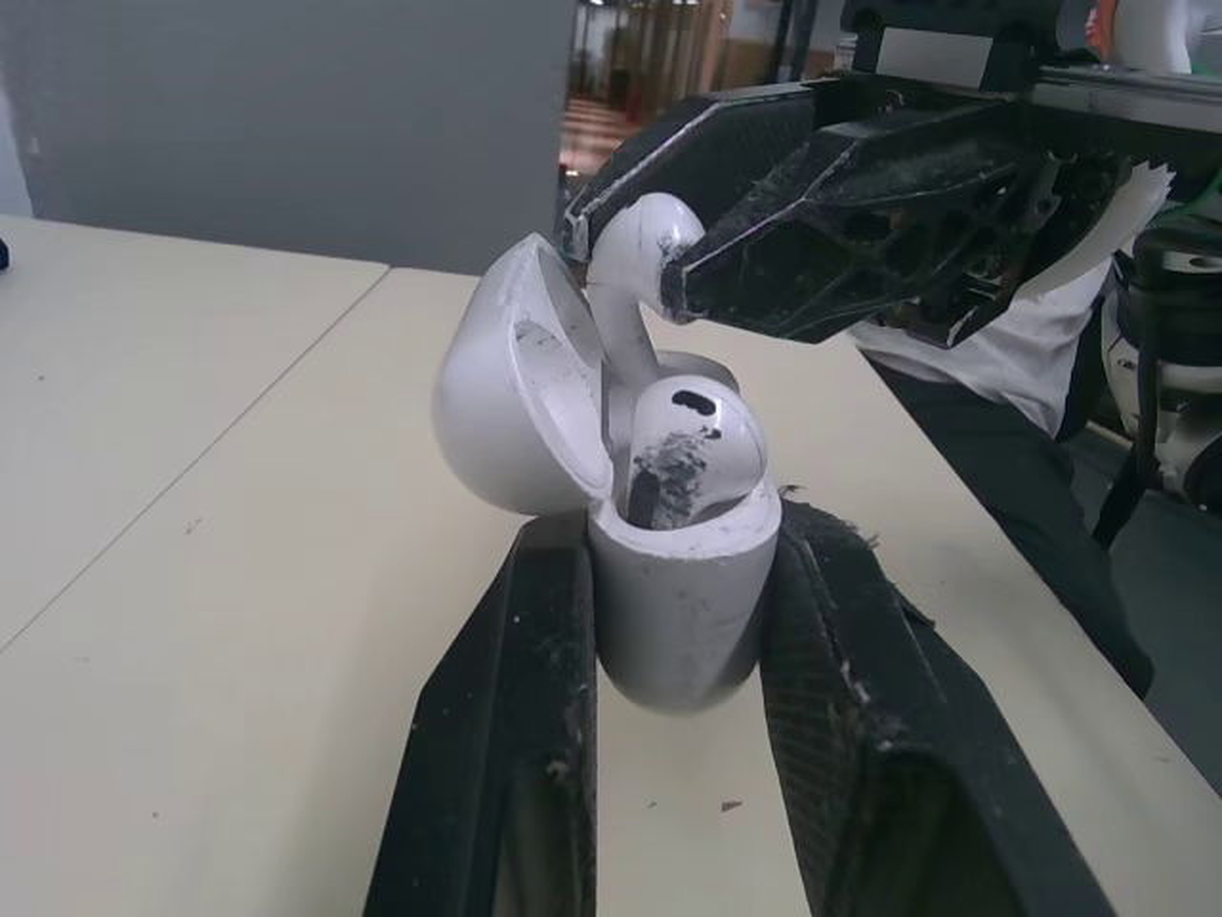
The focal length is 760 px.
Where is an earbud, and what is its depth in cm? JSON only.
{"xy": [697, 440], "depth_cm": 7.6}
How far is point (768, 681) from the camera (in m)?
0.078
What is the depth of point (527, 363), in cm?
7.8
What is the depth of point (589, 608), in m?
0.070
